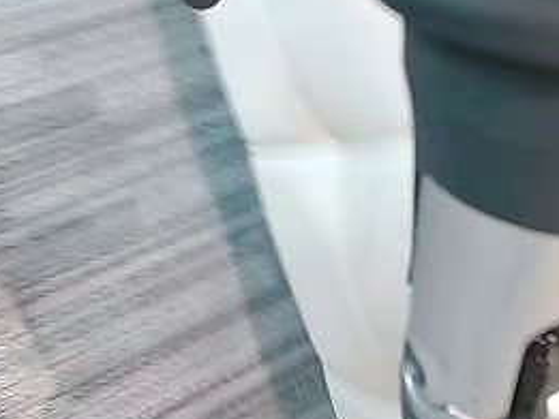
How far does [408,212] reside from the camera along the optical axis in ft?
1.200

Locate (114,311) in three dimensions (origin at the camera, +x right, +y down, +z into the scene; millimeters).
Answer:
(-143, 85, 580)

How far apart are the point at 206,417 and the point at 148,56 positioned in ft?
1.091

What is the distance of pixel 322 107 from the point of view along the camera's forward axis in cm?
40.1

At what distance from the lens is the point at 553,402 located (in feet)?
0.266

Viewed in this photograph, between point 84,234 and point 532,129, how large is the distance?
21.45 inches

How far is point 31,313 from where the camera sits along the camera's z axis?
555 millimetres

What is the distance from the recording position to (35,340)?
0.557m

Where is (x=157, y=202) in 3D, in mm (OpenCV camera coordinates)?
(-111, -9, 592)

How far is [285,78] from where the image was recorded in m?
0.433

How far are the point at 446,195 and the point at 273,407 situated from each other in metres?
0.594

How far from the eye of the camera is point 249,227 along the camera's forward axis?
0.625 m

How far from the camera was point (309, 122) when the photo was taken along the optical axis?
0.424 meters

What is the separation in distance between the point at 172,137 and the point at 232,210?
0.292ft

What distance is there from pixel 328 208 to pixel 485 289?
15.27 inches

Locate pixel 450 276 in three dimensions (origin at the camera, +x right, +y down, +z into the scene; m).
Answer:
(0.020, 0.007, 0.076)

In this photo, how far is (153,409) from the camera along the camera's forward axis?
1.952ft
